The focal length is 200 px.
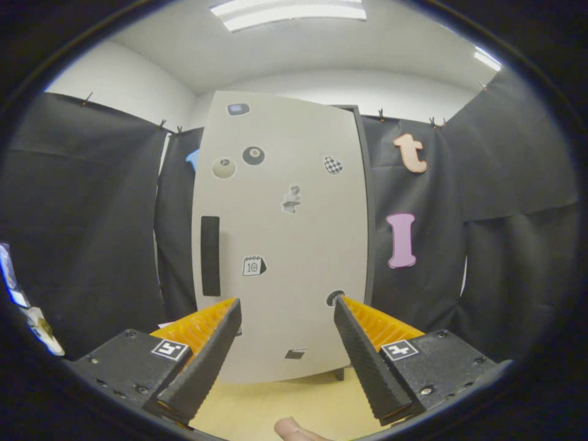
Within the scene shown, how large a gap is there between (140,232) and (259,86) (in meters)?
2.19

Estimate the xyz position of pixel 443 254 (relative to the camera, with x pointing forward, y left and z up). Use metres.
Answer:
(0.903, -0.865, -0.210)

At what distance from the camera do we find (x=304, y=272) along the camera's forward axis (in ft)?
1.27

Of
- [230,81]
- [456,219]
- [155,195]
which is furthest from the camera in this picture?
[230,81]

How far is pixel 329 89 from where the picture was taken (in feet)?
5.17

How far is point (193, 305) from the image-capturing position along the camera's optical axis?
1.04 m

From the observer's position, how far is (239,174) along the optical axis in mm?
349

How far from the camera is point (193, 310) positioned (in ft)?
3.38

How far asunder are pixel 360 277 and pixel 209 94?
3.15 metres

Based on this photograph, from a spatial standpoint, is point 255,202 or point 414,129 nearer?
point 255,202

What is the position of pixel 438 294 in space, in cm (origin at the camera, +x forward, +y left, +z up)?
(87.5, -85.8, -48.5)

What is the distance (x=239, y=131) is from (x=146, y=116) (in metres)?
2.19

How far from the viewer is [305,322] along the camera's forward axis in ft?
1.24

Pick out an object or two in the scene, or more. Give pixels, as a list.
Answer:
- white ceiling (316,49)
- pale wooden floor (267,407)

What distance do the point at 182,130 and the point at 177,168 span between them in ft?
1.49

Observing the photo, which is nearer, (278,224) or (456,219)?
(278,224)

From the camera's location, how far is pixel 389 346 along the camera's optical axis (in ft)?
0.23

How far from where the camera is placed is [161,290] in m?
1.06
